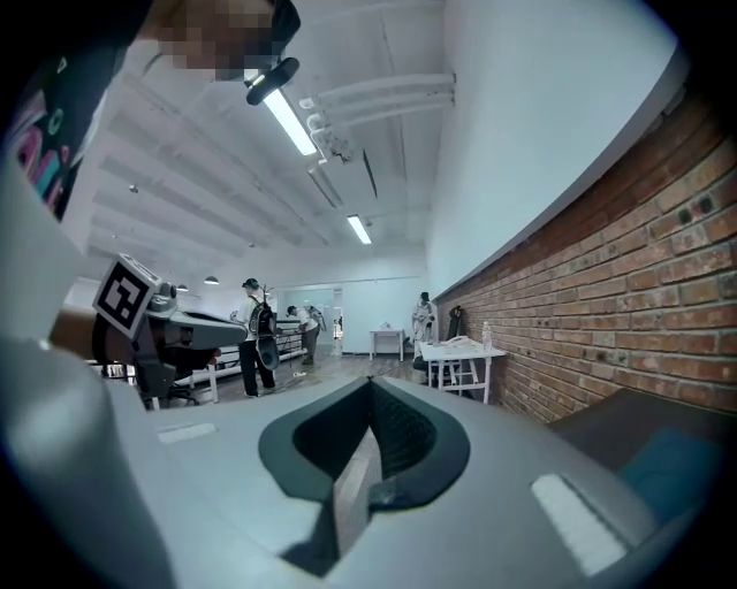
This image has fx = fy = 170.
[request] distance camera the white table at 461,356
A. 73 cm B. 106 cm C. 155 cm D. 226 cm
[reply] B. 106 cm
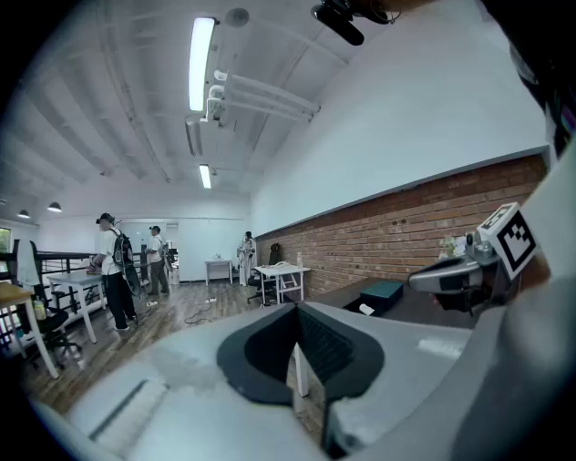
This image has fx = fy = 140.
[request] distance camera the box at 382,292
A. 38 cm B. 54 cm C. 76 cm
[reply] B. 54 cm
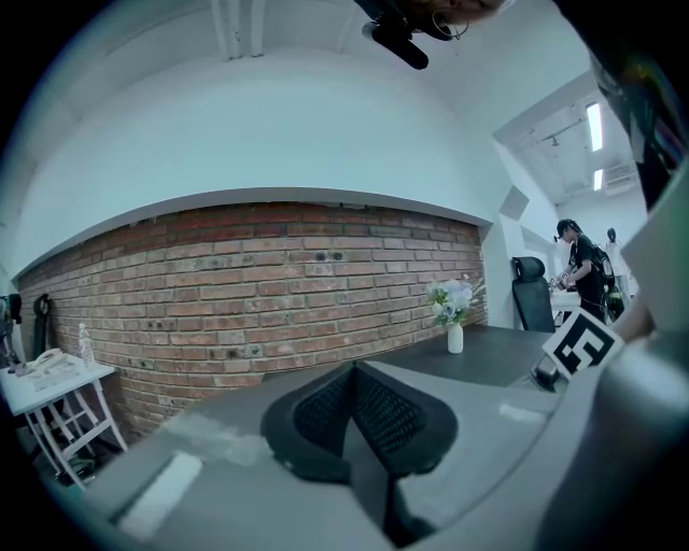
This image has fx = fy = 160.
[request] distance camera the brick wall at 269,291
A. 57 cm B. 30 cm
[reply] A. 57 cm
